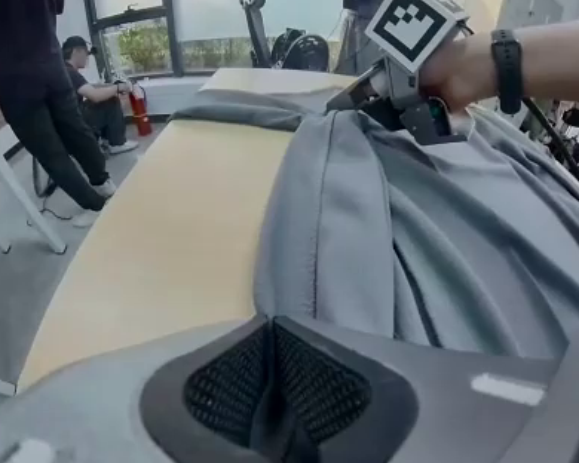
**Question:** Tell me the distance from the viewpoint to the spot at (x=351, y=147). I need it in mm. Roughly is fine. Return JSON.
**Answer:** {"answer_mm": 207}

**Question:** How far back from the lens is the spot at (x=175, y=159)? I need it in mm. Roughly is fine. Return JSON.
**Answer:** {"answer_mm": 219}

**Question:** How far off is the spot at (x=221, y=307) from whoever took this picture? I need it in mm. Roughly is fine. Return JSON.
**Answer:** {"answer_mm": 129}

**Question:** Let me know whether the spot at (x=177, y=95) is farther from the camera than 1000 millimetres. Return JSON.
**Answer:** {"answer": true}

